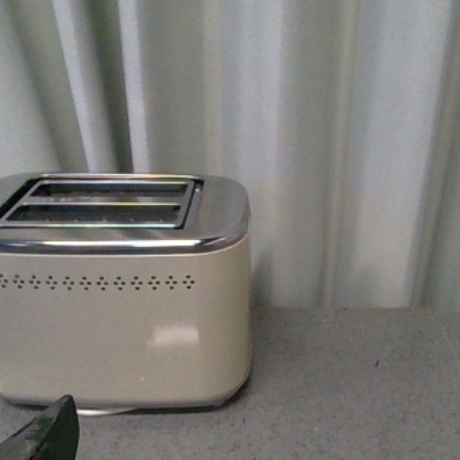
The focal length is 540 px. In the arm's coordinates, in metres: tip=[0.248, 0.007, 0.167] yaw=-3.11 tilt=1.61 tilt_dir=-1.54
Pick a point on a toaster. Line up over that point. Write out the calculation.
Toaster: at (105, 283)
Going straight down, the gripper lands: below the picture
Gap right in the picture ≈ -0.120 m
Gap up in the picture ≈ 0.297 m
Picture right, in the arm's axes = (cos(yaw), sin(yaw)) = (cos(-3.11), sin(-3.11)) = (-1.000, -0.032)
Picture up, in the arm's axes = (-sin(yaw), cos(yaw)) = (0.032, -1.000)
Move = gap right * picture right + gap up * picture up = -0.120 * (-1.000, -0.032) + 0.297 * (0.032, -1.000) = (0.130, -0.293) m
Goal = tip + move = (0.248, 0.007) + (0.130, -0.293) = (0.378, -0.286) m
Length of the move = sqrt(0.130^2 + (-0.293)^2) = 0.321 m
Lined up already (within 0.02 m)? 0.321 >= 0.02, so no
